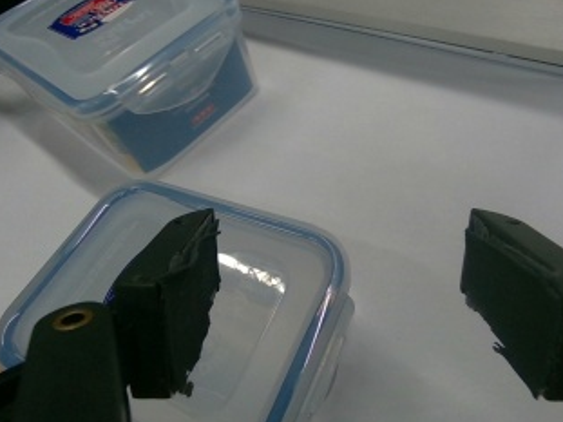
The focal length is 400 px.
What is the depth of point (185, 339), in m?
0.08
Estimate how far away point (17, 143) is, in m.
0.32
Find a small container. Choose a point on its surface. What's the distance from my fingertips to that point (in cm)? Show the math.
Where the fingertips would meet: pixel (338, 236), depth ~ 11.2 cm
Small container: pixel (131, 62), depth ~ 22.1 cm
Forward = object depth - fingertip depth = 22.1 - 11.2 = 10.9 cm
Right of the fingertips ~ -10.8 cm
Down from the fingertips ~ -9.2 cm
Total distance = sqrt(forward**2 + right**2 + down**2) = sqrt(10.9**2 + (-10.8)**2 + (-9.2)**2) = 17.9 cm
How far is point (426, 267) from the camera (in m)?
0.19
